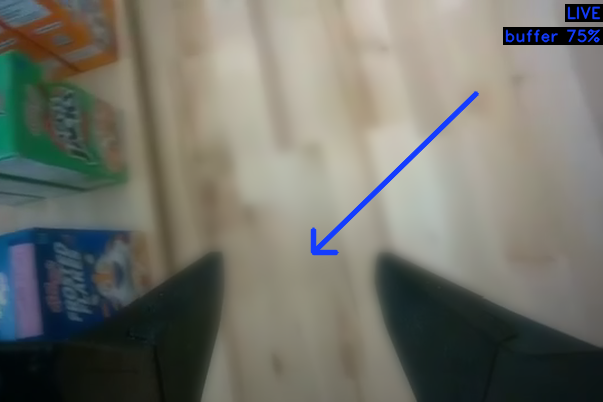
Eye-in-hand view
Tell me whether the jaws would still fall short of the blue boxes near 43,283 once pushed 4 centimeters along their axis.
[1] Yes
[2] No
1

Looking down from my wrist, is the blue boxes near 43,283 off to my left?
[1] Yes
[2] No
1

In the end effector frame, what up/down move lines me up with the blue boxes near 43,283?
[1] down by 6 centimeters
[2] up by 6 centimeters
1

